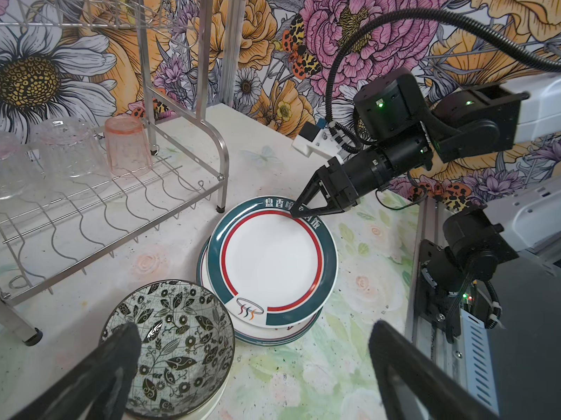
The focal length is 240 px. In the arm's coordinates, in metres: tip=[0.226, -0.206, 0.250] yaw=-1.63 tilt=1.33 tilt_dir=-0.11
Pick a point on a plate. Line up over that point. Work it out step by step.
Plate: pixel (270, 254)
Spot straight below the gripper: below the image
Error right in the image ≈ 0.065 m
Error up in the image ≈ 0.202 m
Image right, in the arm's axes = (cos(yaw), sin(yaw)) = (cos(-1.63), sin(-1.63)) = (-0.059, -0.998)
Image up, in the arm's axes = (-sin(yaw), cos(yaw)) = (0.998, -0.059)
Move = error right × image right + error up × image up = 0.065 × (-0.059, -0.998) + 0.202 × (0.998, -0.059) = (0.198, -0.077) m
Target = tip + move = (0.226, -0.206) + (0.198, -0.077) = (0.424, -0.283) m
Distance to move = √(0.198² + (-0.077)²) = 0.212 m
Lined up already (within 0.02 m)? 0.212 ≥ 0.02, so no
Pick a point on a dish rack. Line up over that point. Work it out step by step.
Dish rack: pixel (53, 239)
Spot straight below the gripper: below the image
Error right in the image ≈ -0.272 m
Error up in the image ≈ 0.206 m
Image right, in the arm's axes = (cos(yaw), sin(yaw)) = (cos(-1.63), sin(-1.63)) = (-0.059, -0.998)
Image up, in the arm's axes = (-sin(yaw), cos(yaw)) = (0.998, -0.059)
Move = error right × image right + error up × image up = -0.272 × (-0.059, -0.998) + 0.206 × (0.998, -0.059) = (0.222, 0.259) m
Target = tip + move = (0.226, -0.206) + (0.222, 0.259) = (0.448, 0.053) m
Distance to move = √(0.222² + 0.259²) = 0.341 m
Lined up already (within 0.02 m)? 0.341 ≥ 0.02, so no
